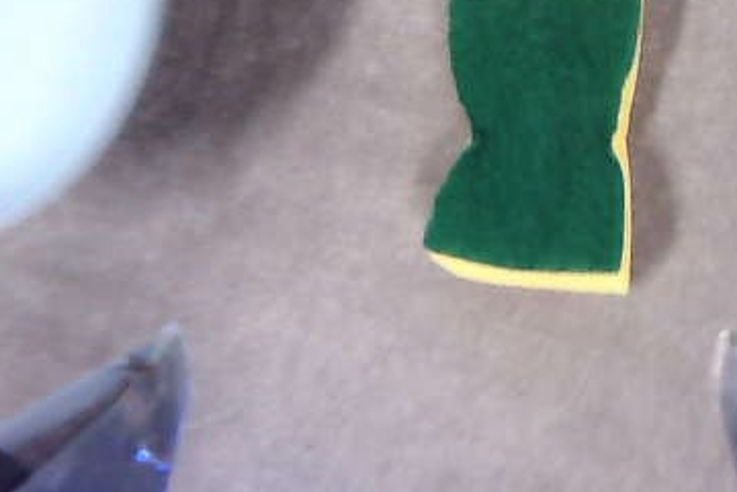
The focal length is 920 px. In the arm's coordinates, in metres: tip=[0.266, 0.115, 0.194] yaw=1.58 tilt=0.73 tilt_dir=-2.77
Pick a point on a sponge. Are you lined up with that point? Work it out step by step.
Sponge: at (533, 203)
Going straight down, the gripper lands at: (624, 422)
Gap right in the image ≈ -0.020 m
Gap up in the image ≈ 0.065 m
Image right, in the arm's axes = (cos(yaw), sin(yaw)) = (cos(1.58), sin(1.58)) = (-0.009, 1.000)
Image up, in the arm's axes = (-sin(yaw), cos(yaw)) = (-1.000, -0.009)
Move = gap right · image right + gap up · image up = -0.020 · (-0.009, 1.000) + 0.065 · (-1.000, -0.009) = (-0.065, -0.021) m
Target = tip + move = (0.266, 0.115) + (-0.065, -0.021) = (0.201, 0.094) m
Distance to move = √((-0.065)² + (-0.021)²) = 0.068 m
Lined up (within 0.02 m)? 0.068 ≥ 0.02, so no
